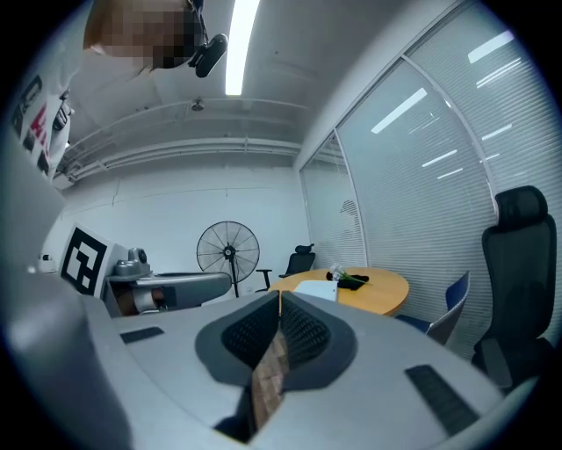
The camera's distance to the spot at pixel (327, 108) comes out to 1.4 m.
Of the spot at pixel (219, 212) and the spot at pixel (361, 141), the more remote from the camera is the spot at pixel (219, 212).
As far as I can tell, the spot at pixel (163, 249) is 1.7 m from the camera.
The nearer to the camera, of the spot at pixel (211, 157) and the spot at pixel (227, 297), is the spot at pixel (227, 297).
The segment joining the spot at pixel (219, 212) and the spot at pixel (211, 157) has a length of 1.2 m.
